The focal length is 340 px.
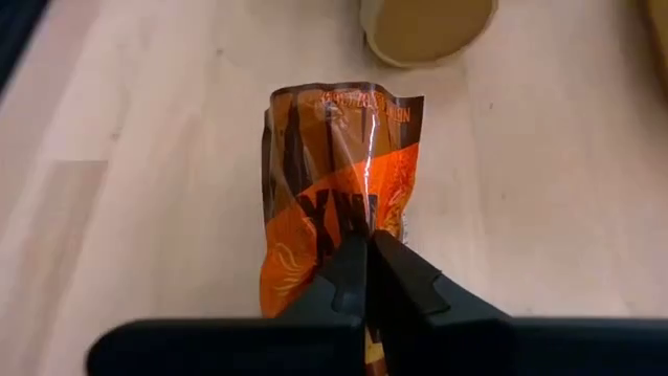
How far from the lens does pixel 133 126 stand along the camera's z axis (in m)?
0.191

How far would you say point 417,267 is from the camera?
76mm

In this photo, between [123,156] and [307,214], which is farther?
[123,156]

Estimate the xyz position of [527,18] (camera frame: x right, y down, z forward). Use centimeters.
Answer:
(10.7, -9.4, 18.6)

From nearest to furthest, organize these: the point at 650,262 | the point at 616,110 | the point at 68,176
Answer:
the point at 650,262 < the point at 616,110 < the point at 68,176

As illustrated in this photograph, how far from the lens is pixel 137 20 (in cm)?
22.7

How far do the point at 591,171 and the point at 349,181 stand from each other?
12.0 cm

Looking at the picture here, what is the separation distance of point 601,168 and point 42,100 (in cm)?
31.0

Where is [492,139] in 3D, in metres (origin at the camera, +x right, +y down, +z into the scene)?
(0.075, -0.023, 0.160)

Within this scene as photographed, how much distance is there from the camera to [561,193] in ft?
0.481

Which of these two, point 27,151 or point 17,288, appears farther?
point 27,151

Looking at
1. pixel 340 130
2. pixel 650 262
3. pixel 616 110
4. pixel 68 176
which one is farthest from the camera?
pixel 68 176

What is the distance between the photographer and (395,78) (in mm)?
182

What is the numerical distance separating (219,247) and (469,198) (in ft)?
0.380

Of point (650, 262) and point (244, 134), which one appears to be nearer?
point (650, 262)

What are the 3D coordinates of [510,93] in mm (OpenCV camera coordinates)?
(88, -47, 169)

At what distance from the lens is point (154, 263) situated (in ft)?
0.515

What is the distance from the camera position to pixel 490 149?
0.520 feet

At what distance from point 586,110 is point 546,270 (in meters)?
0.082

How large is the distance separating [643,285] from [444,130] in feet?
0.326

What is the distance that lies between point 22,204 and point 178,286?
0.350 ft

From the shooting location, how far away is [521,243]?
0.461 ft

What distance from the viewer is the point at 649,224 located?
137 mm
